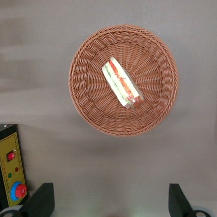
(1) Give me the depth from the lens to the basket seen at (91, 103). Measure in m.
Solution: 0.579 metres from the camera.
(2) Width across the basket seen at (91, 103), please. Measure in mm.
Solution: Close to 291 millimetres.
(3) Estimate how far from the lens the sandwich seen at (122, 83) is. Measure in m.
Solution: 0.478 metres from the camera.
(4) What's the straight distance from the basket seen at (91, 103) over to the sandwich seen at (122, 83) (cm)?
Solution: Straight line: 14.4 centimetres.
